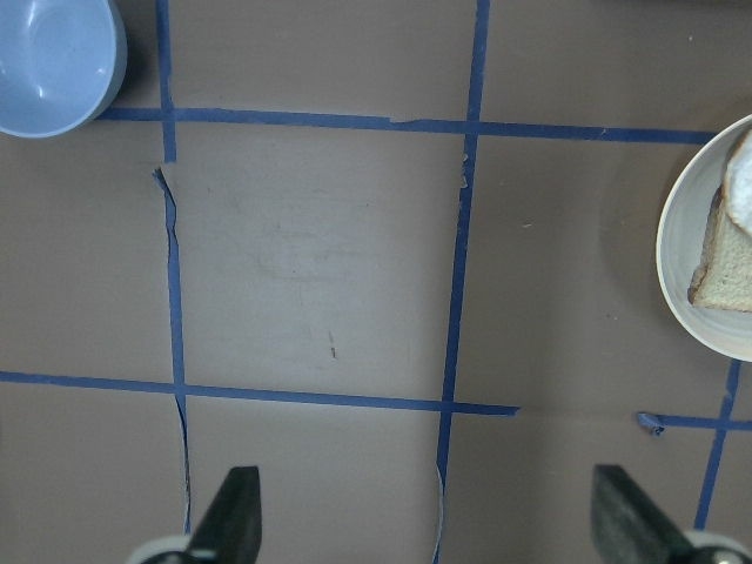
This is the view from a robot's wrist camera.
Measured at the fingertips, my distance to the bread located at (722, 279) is 15 inches.
